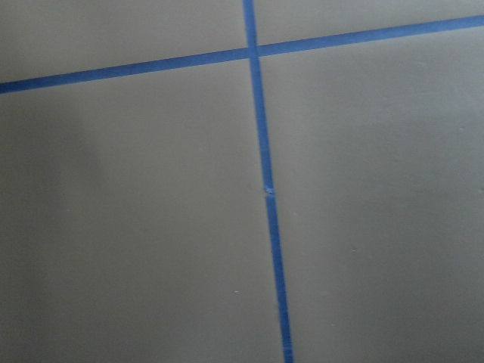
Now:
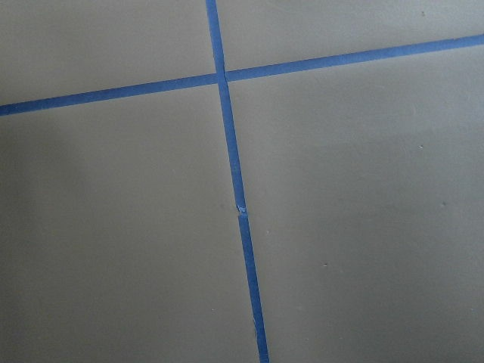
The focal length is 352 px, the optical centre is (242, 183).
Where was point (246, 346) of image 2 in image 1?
[270, 329]
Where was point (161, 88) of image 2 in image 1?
[189, 63]
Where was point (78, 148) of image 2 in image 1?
[104, 124]
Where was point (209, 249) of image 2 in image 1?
[235, 230]
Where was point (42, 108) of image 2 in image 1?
[68, 82]
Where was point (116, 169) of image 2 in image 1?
[142, 145]
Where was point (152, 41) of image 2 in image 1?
[181, 13]
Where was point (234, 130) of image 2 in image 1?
[263, 108]
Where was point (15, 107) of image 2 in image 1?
[41, 80]
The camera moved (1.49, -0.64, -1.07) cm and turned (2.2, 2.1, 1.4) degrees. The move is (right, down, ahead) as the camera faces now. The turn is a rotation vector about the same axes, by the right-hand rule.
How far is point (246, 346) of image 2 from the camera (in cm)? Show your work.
Same point in image 1: (270, 329)
Lens distortion: small
Without the rotation = (270, 329) rotated by (-2.2, -2.1, -1.4) degrees = (261, 344)
Shift in x = 261 - 246 = 15 px
Pixels from centre = 261 - 242 = 19 px
Depth = (focal length * move right - pixels from centre * move ahead) / shift = (352 * 1.49 - 19 * (-1.07)) / 15 = (524.48 - (-20.33)) / 15 = 544.81 / 15 = 36.3 cm
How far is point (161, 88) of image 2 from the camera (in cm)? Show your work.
Same point in image 1: (189, 63)
Lens distortion: small
Without the rotation = (189, 63) rotated by (-2.2, -2.1, -1.4) degrees = (174, 79)
Shift in x = 174 - 161 = 13 px
Pixels from centre = 174 - 242 = -68 px
Depth = (focal length * move right - pixels from centre * move ahead) / shift = (352 * 1.49 - (-68) * (-1.07)) / 13 = (524.48 - 72.76) / 13 = 451.72 / 13 = 34.7 cm
